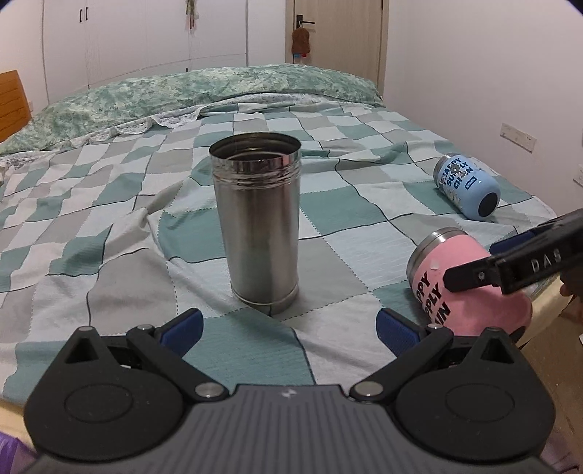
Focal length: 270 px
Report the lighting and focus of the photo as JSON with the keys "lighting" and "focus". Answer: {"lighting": "bright and even", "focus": "sharp"}
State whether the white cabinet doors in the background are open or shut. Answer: Shut
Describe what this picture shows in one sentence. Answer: A black gripper is over a bed with a checked grey, green and white cover, where a shiny metal cup stands near a pink cylindrical object and a blue one, with another dark gripper reaching in from the right.
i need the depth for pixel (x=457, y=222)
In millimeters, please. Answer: From where the picture was taken, pixel (x=457, y=222) is about 360 mm away.
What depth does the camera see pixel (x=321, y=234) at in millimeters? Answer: The depth at pixel (x=321, y=234) is 345 mm.
